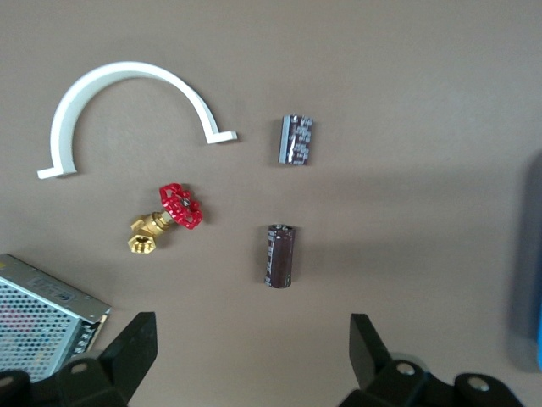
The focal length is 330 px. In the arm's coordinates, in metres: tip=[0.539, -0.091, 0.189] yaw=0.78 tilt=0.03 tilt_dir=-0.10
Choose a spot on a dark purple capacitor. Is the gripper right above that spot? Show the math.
Dark purple capacitor: at (281, 235)
Going straight down, the gripper lands at: (261, 243)
Error right in the image ≈ 0.022 m
Error up in the image ≈ 0.015 m
Image right, in the arm's axes = (cos(yaw), sin(yaw)) = (cos(0.78), sin(0.78)) = (0.711, 0.703)
Image up, in the arm's axes = (-sin(yaw), cos(yaw)) = (-0.703, 0.711)
Move = error right × image right + error up × image up = 0.022 × (0.711, 0.703) + 0.015 × (-0.703, 0.711) = (0.005, 0.026) m
Target = tip + move = (0.539, -0.091) + (0.005, 0.026) = (0.544, -0.065) m
Length of the move = √(0.005² + 0.026²) = 0.026 m
Lined up (within 0.02 m)? 0.026 ≥ 0.02, so no
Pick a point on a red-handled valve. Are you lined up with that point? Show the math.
Red-handled valve: at (183, 209)
Going straight down, the gripper lands at: (261, 243)
Error right in the image ≈ -0.072 m
Error up in the image ≈ 0.044 m
Image right, in the arm's axes = (cos(yaw), sin(yaw)) = (cos(0.78), sin(0.78)) = (0.711, 0.703)
Image up, in the arm's axes = (-sin(yaw), cos(yaw)) = (-0.703, 0.711)
Move = error right × image right + error up × image up = -0.072 × (0.711, 0.703) + 0.044 × (-0.703, 0.711) = (-0.082, -0.019) m
Target = tip + move = (0.539, -0.091) + (-0.082, -0.019) = (0.457, -0.110) m
Length of the move = √((-0.082)² + (-0.019)²) = 0.084 m
Lined up (within 0.02 m)? 0.084 ≥ 0.02, so no
